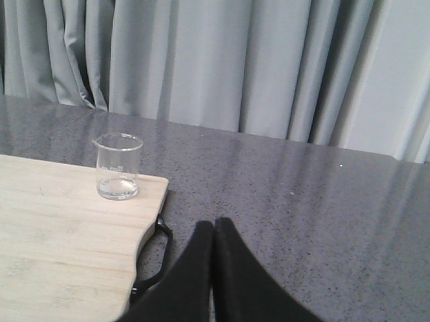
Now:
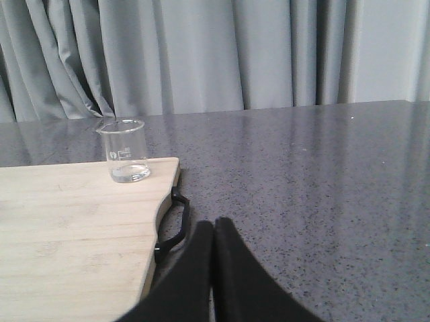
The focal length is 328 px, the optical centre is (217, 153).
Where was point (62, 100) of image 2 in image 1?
[56, 83]
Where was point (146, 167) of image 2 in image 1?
[135, 185]
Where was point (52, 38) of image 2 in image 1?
[60, 20]
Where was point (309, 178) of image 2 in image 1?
[293, 228]
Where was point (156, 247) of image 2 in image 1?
[133, 287]
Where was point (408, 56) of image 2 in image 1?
[404, 116]
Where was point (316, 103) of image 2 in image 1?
[309, 141]
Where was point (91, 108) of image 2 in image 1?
[85, 97]
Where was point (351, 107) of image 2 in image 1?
[340, 153]
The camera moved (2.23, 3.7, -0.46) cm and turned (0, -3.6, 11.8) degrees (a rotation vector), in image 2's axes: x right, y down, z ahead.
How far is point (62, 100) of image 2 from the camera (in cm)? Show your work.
Match in image 1: (56, 83)
Lens distortion: small
Corrected for the turn = (56, 83) rotated by (0, 3.6, -11.8) degrees = (70, 116)
Shift in y = 116 - 100 = 16 px
Pixels from centre = 116 - 153 = -37 px
Depth = (focal length * move down - pixels from centre * move ahead) / shift = (328 * 3.7 - (-37) * (-0.46)) / 16 = (1213.6 - 17.02) / 16 = 1196.58 / 16 = 74.8 cm
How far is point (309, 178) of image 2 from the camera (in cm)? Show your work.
Match in image 1: (293, 228)
Lens distortion: small
Corrected for the turn = (293, 228) rotated by (0, 3.6, -11.8) degrees = (329, 210)
Shift in y = 210 - 178 = 32 px
Pixels from centre = 210 - 153 = 57 px
Depth = (focal length * move down - pixels from centre * move ahead) / shift = (328 * 3.7 - 57 * (-0.46)) / 32 = (1213.6 - (-26.22)) / 32 = 1239.82 / 32 = 38.7 cm
